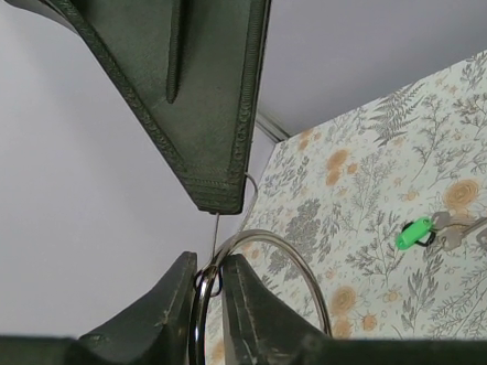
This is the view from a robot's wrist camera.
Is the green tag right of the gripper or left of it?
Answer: right
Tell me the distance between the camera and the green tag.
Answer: 0.483 m
